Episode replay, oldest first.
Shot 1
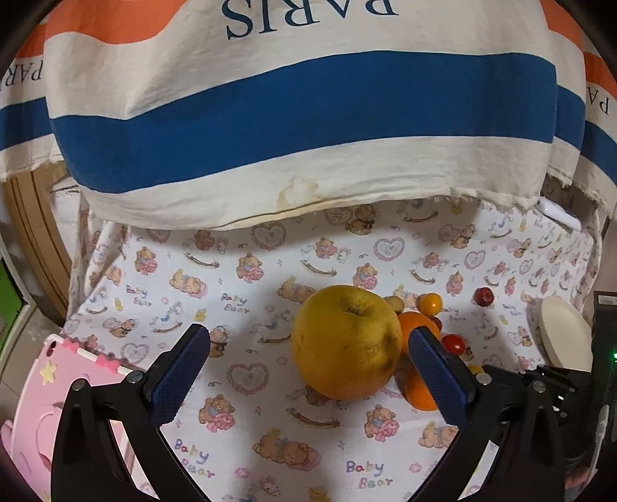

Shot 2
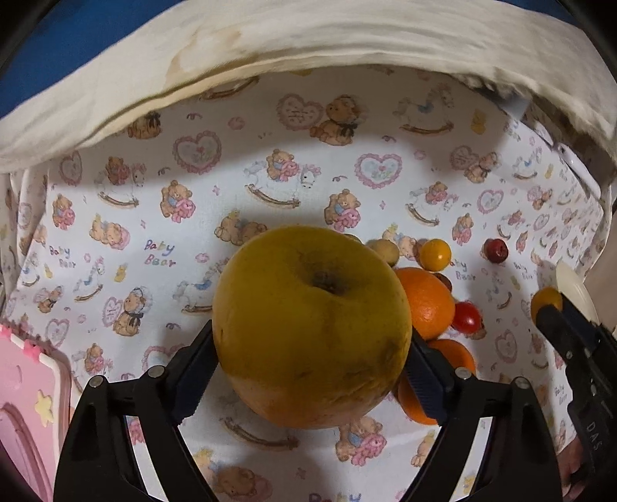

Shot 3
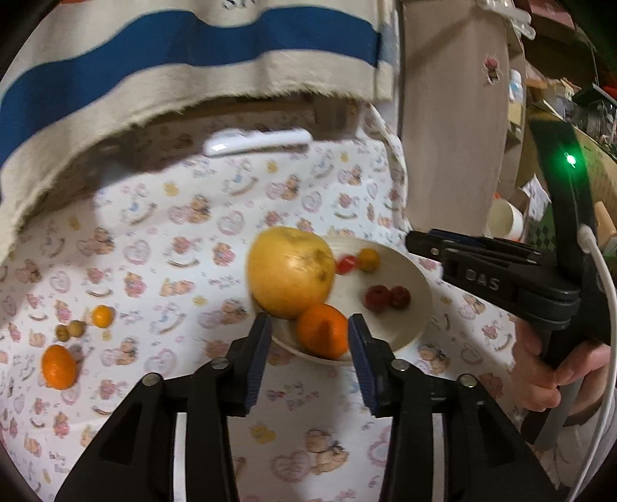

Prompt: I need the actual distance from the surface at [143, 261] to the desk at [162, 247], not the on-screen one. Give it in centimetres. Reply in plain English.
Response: 3.2 cm

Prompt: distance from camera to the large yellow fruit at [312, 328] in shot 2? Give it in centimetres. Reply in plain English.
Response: Roughly 6.6 cm from the viewpoint.

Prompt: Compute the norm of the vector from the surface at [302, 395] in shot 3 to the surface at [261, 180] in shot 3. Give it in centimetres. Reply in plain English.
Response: 25.0 cm

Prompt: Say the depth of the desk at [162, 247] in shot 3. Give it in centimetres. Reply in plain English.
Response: The depth is 25.6 cm.

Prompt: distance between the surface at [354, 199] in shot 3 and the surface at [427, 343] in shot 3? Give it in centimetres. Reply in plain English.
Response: Estimated: 26.3 cm.

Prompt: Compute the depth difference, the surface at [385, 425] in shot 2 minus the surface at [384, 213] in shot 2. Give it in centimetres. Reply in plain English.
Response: Roughly -8.1 cm.

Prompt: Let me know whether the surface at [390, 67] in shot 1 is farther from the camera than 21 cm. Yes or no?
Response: No

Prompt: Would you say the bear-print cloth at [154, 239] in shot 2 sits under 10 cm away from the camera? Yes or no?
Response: No

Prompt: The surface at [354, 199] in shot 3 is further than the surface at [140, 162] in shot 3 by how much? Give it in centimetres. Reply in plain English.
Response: It's 13.4 cm farther away.

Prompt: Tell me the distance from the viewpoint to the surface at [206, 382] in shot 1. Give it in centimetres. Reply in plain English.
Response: 17.0 cm or so.

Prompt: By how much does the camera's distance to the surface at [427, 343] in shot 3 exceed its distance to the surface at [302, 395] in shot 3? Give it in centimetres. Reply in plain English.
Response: Roughly 3.7 cm.

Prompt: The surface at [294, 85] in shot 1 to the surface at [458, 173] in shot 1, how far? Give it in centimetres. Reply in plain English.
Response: It's about 12.6 cm.

